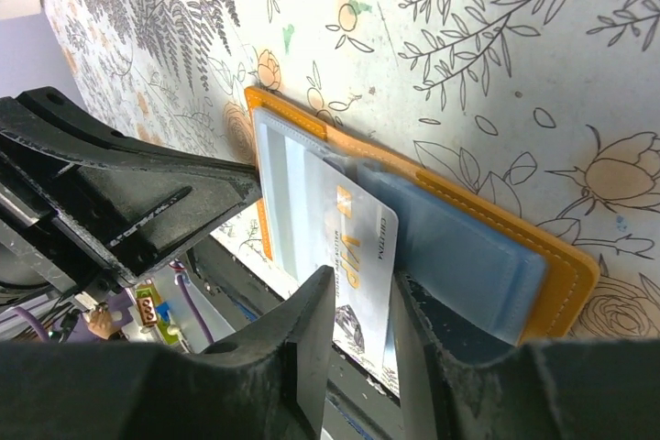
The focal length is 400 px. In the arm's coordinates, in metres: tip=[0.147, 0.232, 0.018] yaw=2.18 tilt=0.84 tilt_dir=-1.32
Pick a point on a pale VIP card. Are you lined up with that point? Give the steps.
Pale VIP card: pixel (357, 224)
Spot straight below the gripper: (371, 267)
Gap right in the image ≈ -0.009 m
Gap up in the image ≈ 0.016 m
Image right, in the arm's axes = (cos(yaw), sin(yaw)) = (cos(2.18), sin(2.18)) = (-0.572, 0.820)
Image up, in the arm's axes = (-sin(yaw), cos(yaw)) = (-0.820, -0.572)
Move = gap right * image right + gap up * image up = -0.009 * (-0.572, 0.820) + 0.016 * (-0.820, -0.572) = (-0.008, -0.017) m
New position = tip + move = (0.147, 0.232) + (-0.008, -0.017) = (0.139, 0.215) m
Distance to move = sqrt((-0.008)^2 + (-0.017)^2) = 0.019 m
Lined up (within 0.02 m)? 0.019 < 0.02, so yes
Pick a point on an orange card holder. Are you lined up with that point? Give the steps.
Orange card holder: pixel (573, 268)
Spot straight below the gripper: (371, 267)
Gap right in the image ≈ 0.064 m
Gap up in the image ≈ 0.034 m
Image right, in the arm's axes = (cos(yaw), sin(yaw)) = (cos(2.18), sin(2.18)) = (-0.572, 0.820)
Image up, in the arm's axes = (-sin(yaw), cos(yaw)) = (-0.820, -0.572)
Move = gap right * image right + gap up * image up = 0.064 * (-0.572, 0.820) + 0.034 * (-0.820, -0.572) = (-0.064, 0.033) m
New position = tip + move = (0.147, 0.232) + (-0.064, 0.033) = (0.083, 0.265) m
Distance to move = sqrt((-0.064)^2 + 0.033^2) = 0.072 m
Lined up (within 0.02 m)? 0.072 >= 0.02, so no
